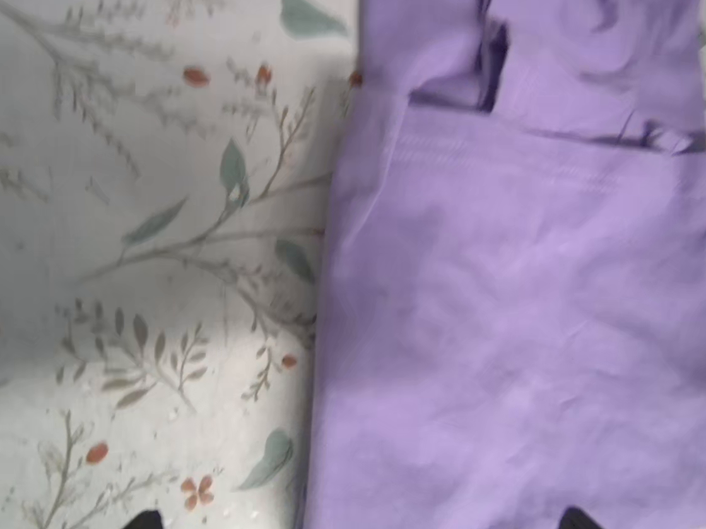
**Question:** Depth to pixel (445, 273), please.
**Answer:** Pixel (445, 273) sits 18.1 cm from the camera.

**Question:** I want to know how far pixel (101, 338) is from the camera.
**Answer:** From where the picture was taken, pixel (101, 338) is about 15.6 cm away.

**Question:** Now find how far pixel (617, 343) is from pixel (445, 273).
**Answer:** Pixel (445, 273) and pixel (617, 343) are 11.0 cm apart.

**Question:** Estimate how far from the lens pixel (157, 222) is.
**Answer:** Looking through the camera, pixel (157, 222) is about 16.6 cm away.

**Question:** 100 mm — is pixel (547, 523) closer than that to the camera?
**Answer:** no

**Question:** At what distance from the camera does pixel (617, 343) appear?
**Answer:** Measured from the camera, pixel (617, 343) is 21.7 cm away.

